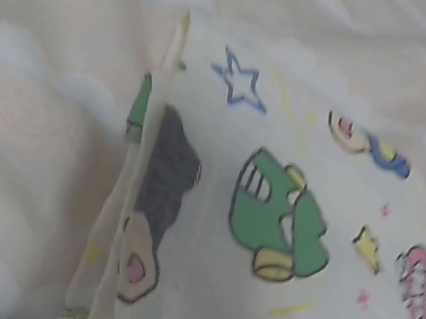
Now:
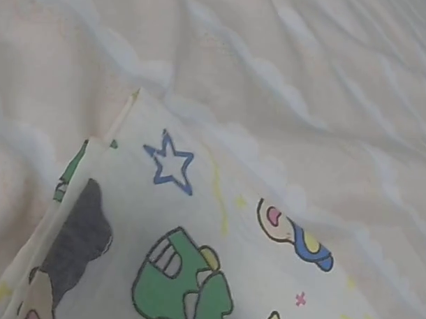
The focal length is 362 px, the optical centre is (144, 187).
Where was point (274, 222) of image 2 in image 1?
[347, 133]
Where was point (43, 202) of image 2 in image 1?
[115, 149]
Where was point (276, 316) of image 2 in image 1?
[366, 231]
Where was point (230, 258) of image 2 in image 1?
[315, 175]
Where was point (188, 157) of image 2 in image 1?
[253, 74]
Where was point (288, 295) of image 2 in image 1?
[373, 208]
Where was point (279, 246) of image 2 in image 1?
[357, 158]
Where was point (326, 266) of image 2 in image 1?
[404, 173]
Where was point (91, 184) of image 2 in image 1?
[169, 111]
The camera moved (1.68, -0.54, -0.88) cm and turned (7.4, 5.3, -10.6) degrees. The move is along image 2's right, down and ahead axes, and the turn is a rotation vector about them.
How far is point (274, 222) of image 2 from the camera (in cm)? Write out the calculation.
Match in image 1: (347, 133)
Lens distortion: too large to triangulate
Estimated depth ≈ 17.3 cm
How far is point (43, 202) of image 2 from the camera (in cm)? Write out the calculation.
Match in image 1: (115, 149)
Lens distortion: small
Corrected for the turn = (115, 149) rotated by (-7.4, -5.3, 10.6) degrees = (85, 188)
Shift in x = 85 - 43 = 42 px
Pixels from centre = 85 - 144 = -59 px
Depth = (focal length * move right - pixels from centre * move ahead) / shift = (362 * 1.68 - (-59) * (-0.88)) / 42 = (608.16 - 51.92) / 42 = 556.24 / 42 = 13.2 cm
